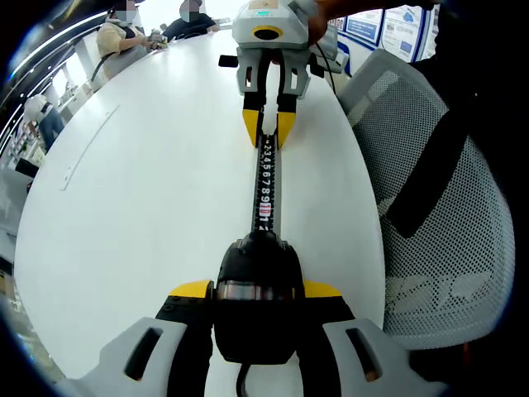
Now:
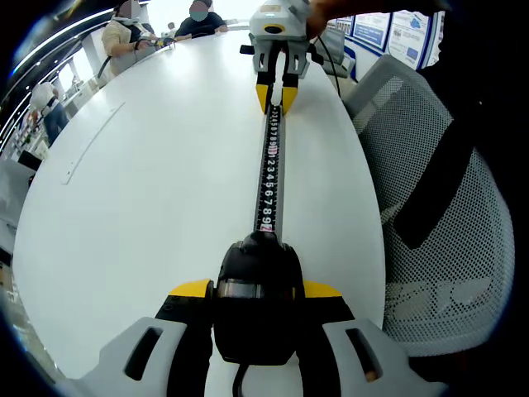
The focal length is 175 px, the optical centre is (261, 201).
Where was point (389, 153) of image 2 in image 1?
[384, 147]
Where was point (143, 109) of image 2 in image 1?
[137, 113]
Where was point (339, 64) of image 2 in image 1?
[333, 60]
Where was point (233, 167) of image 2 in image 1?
[228, 167]
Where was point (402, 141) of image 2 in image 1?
[396, 134]
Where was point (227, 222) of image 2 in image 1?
[224, 222]
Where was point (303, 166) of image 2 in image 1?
[298, 163]
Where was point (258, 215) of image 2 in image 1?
[254, 214]
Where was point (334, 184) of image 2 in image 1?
[329, 179]
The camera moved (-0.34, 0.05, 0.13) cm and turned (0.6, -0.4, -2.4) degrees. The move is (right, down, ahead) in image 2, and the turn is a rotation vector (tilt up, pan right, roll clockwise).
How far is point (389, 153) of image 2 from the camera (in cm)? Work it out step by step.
Same point in image 1: (384, 147)
Lens distortion: too large to triangulate
Estimated depth ≈ 21.1 cm
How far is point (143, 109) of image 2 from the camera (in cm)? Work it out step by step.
Same point in image 1: (137, 113)
Lens distortion: too large to triangulate
Estimated depth ≈ 30.7 cm
